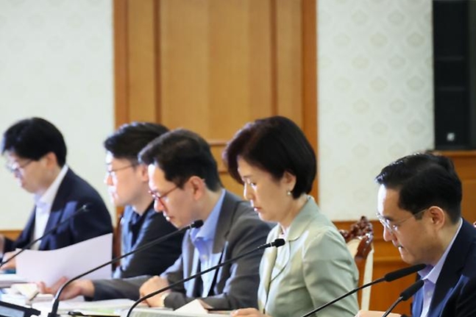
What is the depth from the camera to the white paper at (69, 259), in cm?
638.7
